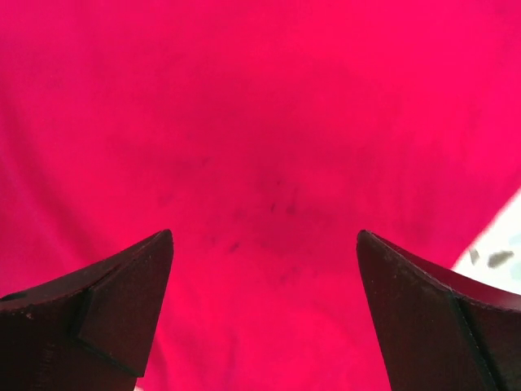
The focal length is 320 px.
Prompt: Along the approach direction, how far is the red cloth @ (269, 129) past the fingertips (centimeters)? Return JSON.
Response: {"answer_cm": 9.6}

